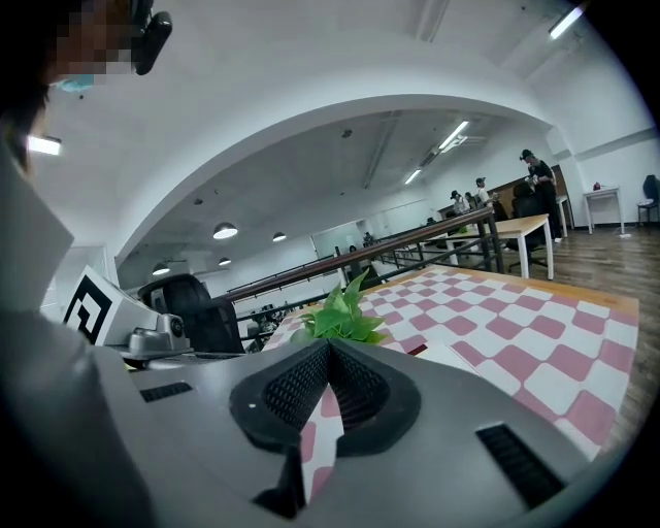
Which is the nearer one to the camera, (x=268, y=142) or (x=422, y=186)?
(x=268, y=142)

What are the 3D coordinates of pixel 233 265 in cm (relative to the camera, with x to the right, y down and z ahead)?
(-377.8, 9.2, 568.6)

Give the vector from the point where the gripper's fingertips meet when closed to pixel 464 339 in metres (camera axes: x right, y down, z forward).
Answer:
(0.320, 0.123, 0.161)

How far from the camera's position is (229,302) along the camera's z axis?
0.59 meters

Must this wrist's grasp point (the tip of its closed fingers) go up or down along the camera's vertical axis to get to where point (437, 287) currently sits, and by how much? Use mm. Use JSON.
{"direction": "down", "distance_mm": 49}

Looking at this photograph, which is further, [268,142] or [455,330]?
[268,142]

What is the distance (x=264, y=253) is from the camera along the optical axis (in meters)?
5.62

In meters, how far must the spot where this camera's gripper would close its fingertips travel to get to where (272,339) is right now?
0.63

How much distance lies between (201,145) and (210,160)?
0.26 m

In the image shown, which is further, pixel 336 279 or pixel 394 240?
pixel 336 279

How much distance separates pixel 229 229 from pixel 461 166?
6.40 meters

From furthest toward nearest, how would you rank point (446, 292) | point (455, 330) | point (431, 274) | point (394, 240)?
1. point (394, 240)
2. point (431, 274)
3. point (446, 292)
4. point (455, 330)

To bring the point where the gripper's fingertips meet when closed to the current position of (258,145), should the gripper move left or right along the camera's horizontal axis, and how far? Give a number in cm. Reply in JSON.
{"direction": "left", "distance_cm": 59.8}

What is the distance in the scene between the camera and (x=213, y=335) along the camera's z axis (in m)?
0.56

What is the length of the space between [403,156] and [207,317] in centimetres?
578.6

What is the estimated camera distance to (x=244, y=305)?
5865 mm

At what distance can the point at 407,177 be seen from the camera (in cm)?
509.4

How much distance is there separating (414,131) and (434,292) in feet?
14.61

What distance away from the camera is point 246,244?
560.1 cm

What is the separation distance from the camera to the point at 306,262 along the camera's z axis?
5.64 meters

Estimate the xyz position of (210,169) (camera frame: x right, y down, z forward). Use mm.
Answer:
(-1084, -868, 1111)

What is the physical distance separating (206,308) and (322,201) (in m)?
5.49

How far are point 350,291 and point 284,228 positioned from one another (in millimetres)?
5668

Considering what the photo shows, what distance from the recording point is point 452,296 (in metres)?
0.46

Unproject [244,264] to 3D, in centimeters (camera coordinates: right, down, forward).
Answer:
(-324.5, 5.0, 567.1)

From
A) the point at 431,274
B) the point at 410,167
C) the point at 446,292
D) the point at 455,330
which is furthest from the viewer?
the point at 410,167

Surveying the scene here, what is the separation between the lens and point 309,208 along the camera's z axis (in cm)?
547.2
